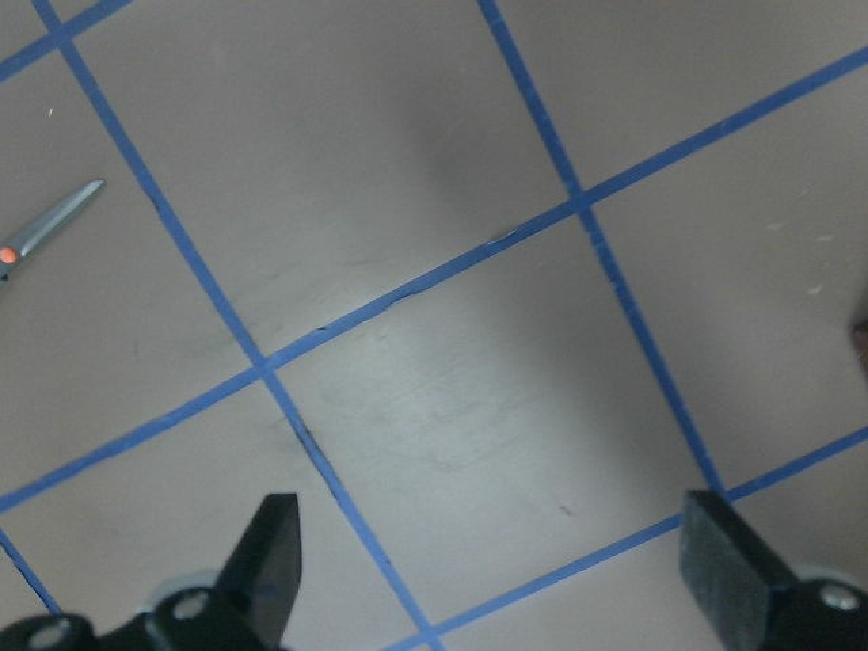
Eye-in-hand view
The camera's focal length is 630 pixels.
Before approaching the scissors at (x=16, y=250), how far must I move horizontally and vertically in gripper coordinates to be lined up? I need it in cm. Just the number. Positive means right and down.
-29.4, -8.1

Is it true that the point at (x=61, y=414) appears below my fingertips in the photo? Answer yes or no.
no

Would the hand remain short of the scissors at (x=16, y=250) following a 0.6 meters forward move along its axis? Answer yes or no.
no

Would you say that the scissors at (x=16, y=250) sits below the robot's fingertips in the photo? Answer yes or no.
no

